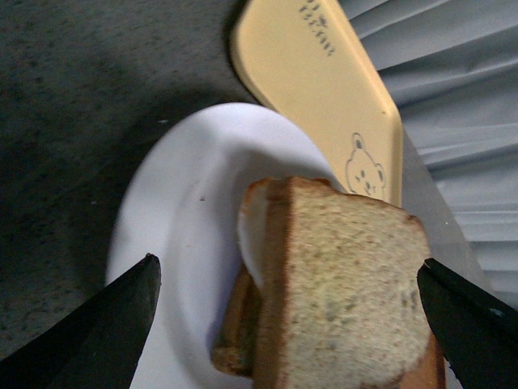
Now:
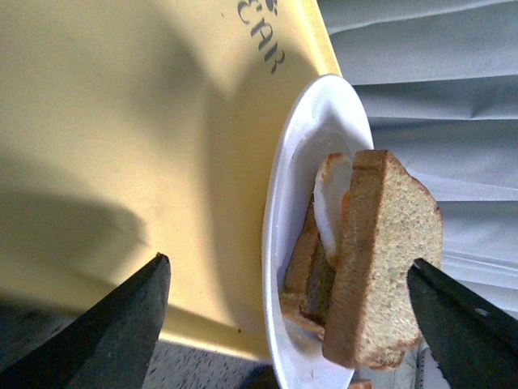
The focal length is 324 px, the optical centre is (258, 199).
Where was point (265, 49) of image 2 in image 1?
[325, 43]
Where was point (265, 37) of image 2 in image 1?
[324, 38]
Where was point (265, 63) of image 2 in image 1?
[326, 50]
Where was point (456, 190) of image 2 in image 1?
[480, 138]
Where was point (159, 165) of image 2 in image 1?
[291, 81]
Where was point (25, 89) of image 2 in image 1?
[258, 46]
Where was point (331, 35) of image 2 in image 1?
[361, 39]
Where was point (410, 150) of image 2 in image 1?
[435, 112]
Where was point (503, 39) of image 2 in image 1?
[467, 17]
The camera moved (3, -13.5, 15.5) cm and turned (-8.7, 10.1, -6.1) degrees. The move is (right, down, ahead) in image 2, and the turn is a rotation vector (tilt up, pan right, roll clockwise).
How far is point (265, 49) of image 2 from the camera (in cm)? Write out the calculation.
In image 1: (325, 43)
Lens distortion: small
Without the rotation = (325, 43) rotated by (8.7, -10.1, 6.1) degrees = (290, -12)
Parallax in y = -12 - 49 = -61 px
Pixels from centre = -12 - 199 = -211 px
Depth = (focal length * move down - pixels from centre * move ahead) / parallax = (324 * (-13.5) - (-211) * 15.5) / (-61) = (-4374 - (-3270.5)) / (-61) = -1103.5 / (-61) = 18.1 cm
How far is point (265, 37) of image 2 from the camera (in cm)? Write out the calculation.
In image 1: (324, 38)
Lens distortion: small
Without the rotation = (324, 38) rotated by (8.7, -10.1, 6.1) degrees = (290, -18)
Parallax in y = -18 - 37 = -55 px
Pixels from centre = -18 - 199 = -217 px
Depth = (focal length * move down - pixels from centre * move ahead) / parallax = (324 * (-13.5) - (-217) * 15.5) / (-55) = (-4374 - (-3363.5)) / (-55) = -1010.5 / (-55) = 18.4 cm
